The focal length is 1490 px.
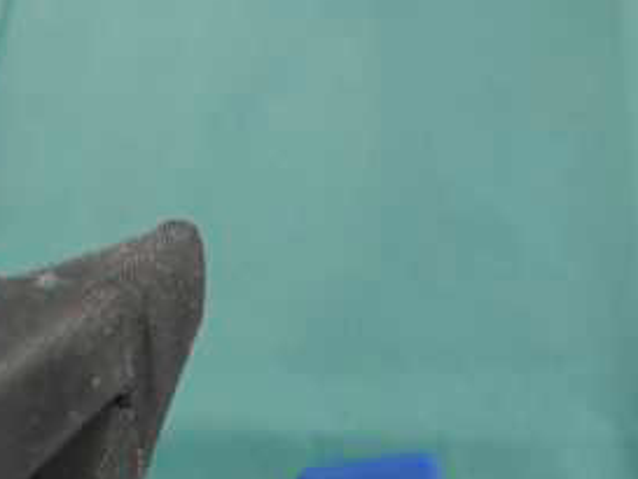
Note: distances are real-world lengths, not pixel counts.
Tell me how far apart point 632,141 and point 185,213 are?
0.524 ft

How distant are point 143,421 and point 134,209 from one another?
14.45 inches

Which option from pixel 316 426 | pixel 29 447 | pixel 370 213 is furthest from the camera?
pixel 370 213

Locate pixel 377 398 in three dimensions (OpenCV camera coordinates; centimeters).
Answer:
(1.8, 5.0, 46.7)

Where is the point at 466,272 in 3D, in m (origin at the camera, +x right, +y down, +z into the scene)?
(0.049, 0.011, 0.494)

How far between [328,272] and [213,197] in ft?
0.165

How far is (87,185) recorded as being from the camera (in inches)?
20.39

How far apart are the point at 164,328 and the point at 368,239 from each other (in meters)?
0.351

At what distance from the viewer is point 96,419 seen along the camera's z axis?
0.143m

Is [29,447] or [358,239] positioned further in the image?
[358,239]

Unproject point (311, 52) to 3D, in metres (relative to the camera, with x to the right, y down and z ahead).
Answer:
(-0.003, -0.069, 0.553)

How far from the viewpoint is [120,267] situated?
0.143 metres

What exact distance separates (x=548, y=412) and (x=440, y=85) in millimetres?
139

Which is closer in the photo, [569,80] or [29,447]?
[29,447]

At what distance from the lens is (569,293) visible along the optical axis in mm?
488

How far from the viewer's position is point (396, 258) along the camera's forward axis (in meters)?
0.498

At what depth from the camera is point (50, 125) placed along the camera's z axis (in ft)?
1.753

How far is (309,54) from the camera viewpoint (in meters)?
0.552

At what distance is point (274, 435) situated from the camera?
1.510ft

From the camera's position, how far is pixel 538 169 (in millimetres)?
519

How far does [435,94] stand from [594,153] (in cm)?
6.2

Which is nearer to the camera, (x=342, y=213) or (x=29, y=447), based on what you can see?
(x=29, y=447)

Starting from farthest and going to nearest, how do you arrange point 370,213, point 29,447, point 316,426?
point 370,213
point 316,426
point 29,447
